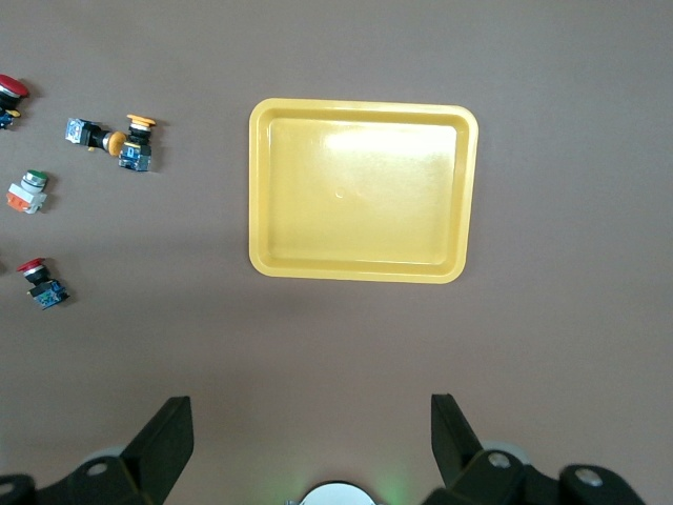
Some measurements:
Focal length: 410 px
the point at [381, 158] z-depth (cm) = 62.5
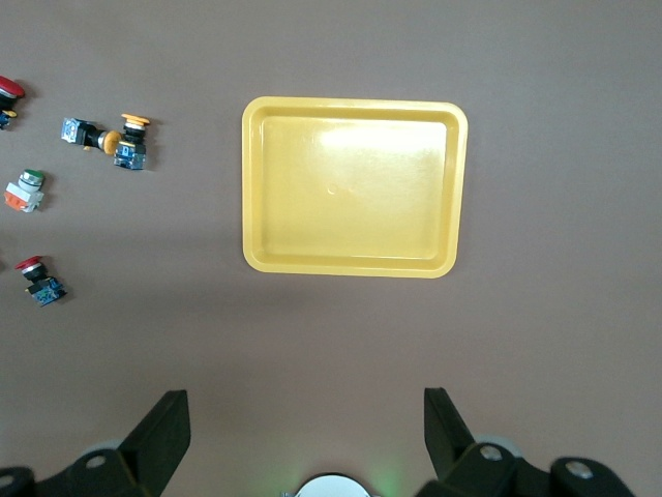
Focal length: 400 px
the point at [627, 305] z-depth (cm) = 65.0
